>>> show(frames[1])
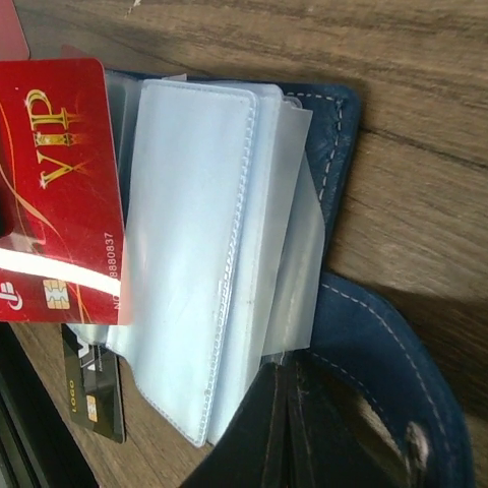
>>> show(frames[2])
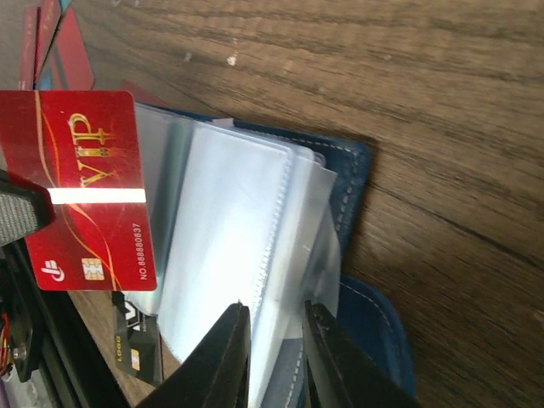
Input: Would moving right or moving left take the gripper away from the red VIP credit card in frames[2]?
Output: right
